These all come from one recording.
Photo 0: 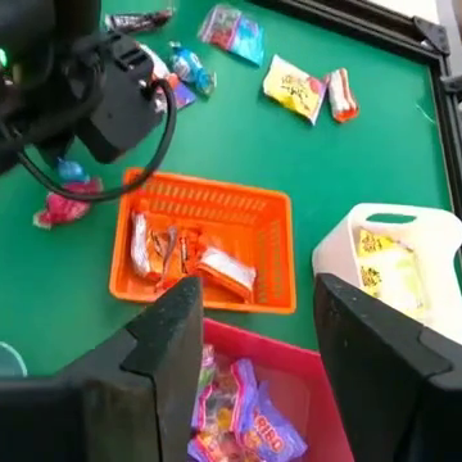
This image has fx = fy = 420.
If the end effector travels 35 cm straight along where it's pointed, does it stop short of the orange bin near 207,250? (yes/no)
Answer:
No.
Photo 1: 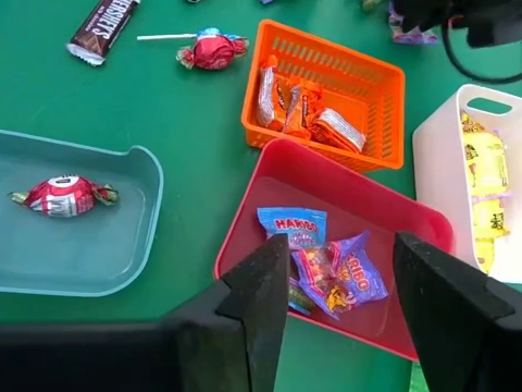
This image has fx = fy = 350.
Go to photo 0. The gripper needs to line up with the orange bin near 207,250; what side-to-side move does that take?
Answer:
Left by 2.0 cm.
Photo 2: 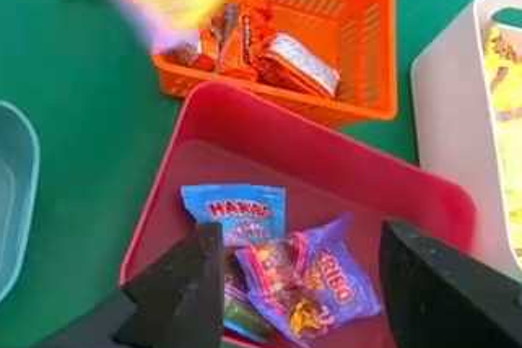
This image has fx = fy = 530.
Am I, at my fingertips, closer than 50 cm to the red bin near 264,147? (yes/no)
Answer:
Yes.
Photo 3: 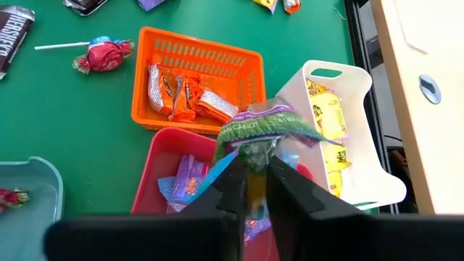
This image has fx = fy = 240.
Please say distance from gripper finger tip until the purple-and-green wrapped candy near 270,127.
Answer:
About 2.1 cm.
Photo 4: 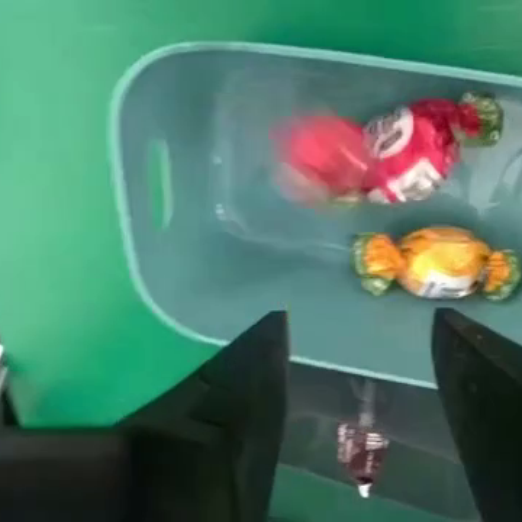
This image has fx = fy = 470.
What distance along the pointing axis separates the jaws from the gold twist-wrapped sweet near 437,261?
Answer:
About 7.3 cm.
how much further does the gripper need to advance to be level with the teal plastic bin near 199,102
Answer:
About 8.6 cm.
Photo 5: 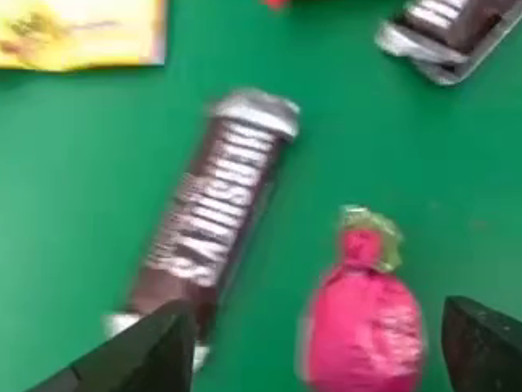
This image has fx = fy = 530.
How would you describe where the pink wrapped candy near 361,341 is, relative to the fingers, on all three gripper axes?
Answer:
Right by 1.3 cm, then down by 1.2 cm, then forward by 1.5 cm.
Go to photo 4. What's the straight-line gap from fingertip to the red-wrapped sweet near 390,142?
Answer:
About 8.4 cm.
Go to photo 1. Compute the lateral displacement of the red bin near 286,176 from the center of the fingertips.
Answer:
Left by 2.8 cm.
